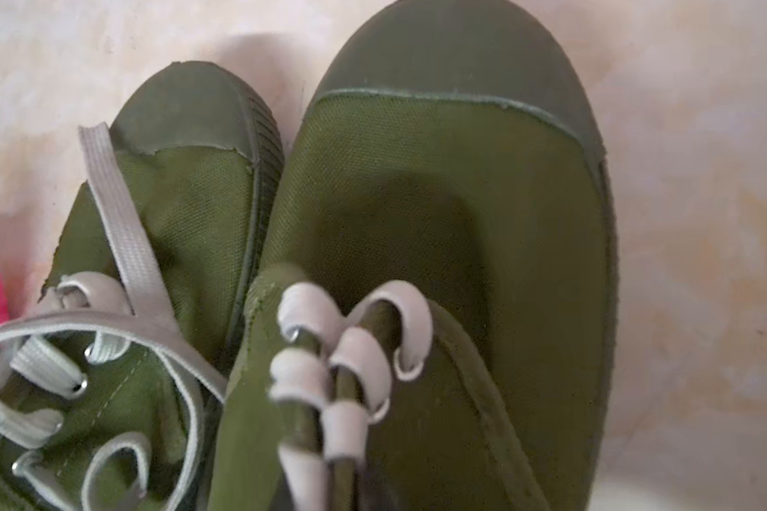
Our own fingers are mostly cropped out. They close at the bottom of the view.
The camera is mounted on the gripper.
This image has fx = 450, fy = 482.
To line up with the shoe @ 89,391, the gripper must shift left.
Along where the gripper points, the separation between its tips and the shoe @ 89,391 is 4.3 centimeters.
